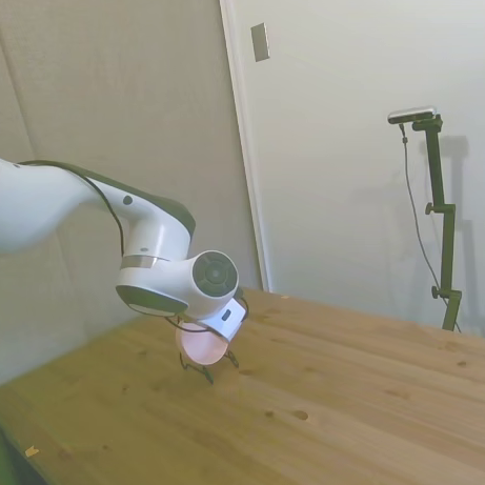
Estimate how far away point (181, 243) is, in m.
0.644
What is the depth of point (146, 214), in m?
0.627
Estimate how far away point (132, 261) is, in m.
0.608
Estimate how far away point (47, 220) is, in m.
0.477
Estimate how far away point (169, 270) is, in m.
0.596
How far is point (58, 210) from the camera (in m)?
0.493
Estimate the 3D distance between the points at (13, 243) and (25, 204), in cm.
4.5
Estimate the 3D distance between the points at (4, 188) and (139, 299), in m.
0.230
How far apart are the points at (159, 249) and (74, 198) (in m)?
0.143
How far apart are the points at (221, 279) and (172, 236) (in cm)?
10.7
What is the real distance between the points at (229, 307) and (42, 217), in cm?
35.5
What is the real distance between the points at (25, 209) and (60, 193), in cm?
5.2
